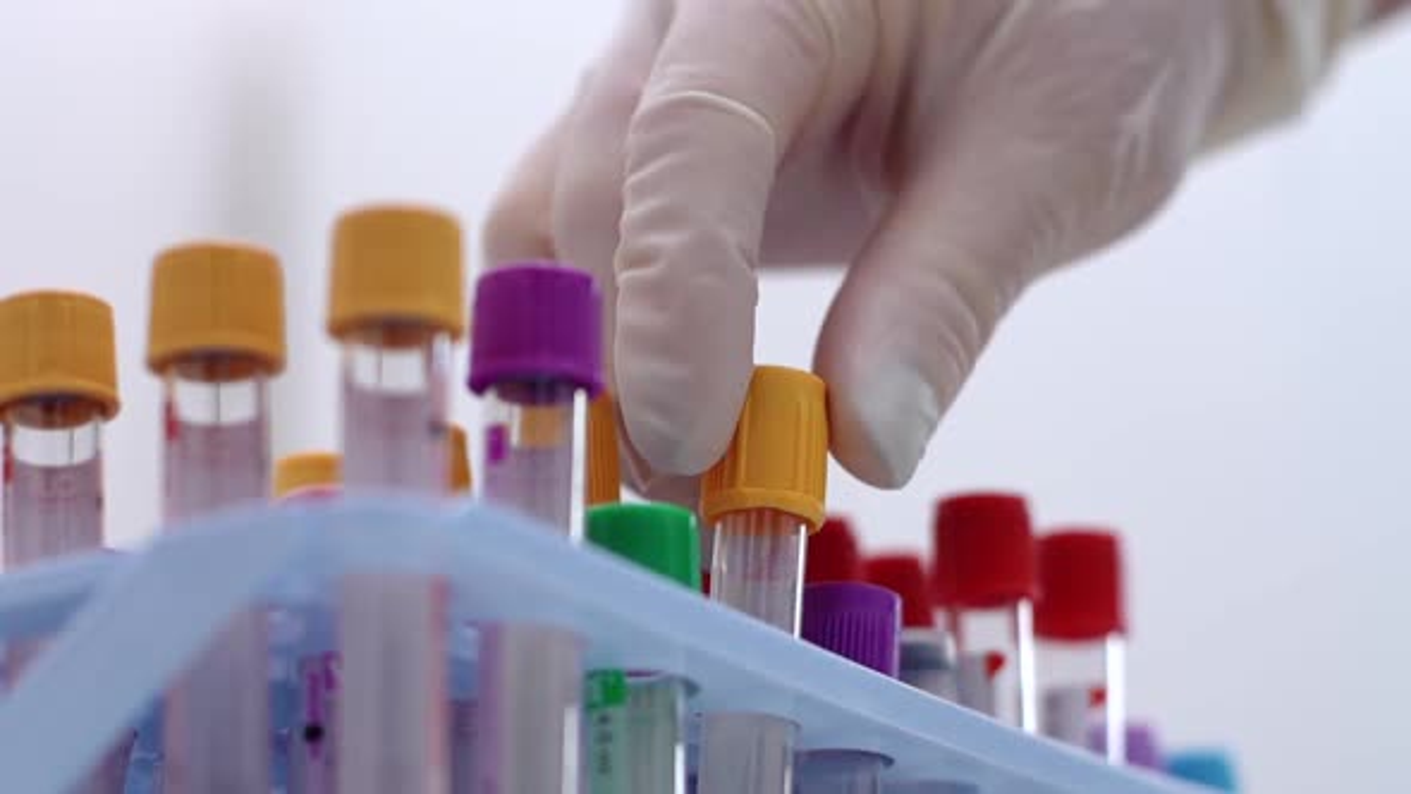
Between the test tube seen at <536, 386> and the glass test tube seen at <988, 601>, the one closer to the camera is the test tube.
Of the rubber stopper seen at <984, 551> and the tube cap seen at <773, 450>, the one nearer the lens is the tube cap.
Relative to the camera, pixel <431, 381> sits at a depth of 0.36 m.
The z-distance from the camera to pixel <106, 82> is 0.65 m.
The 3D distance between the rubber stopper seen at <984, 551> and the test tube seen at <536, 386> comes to 0.12 m.
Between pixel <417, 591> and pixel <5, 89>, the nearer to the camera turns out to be pixel <417, 591>.
